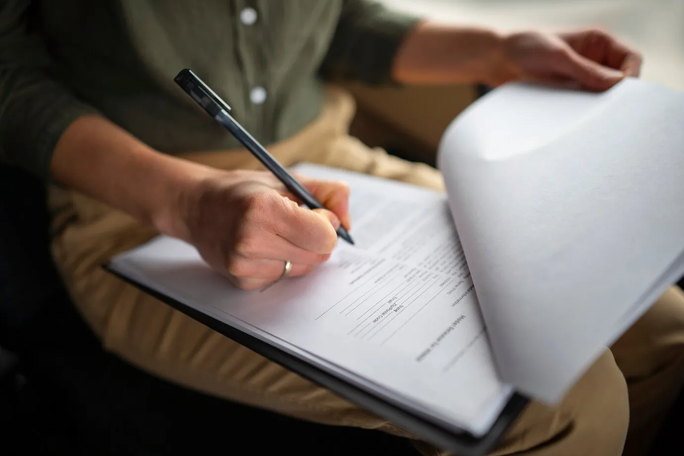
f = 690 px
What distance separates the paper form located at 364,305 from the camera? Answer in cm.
36.9 cm.

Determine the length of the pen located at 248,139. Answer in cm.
13.9 cm.

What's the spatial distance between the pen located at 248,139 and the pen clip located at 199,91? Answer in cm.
3.8 cm.

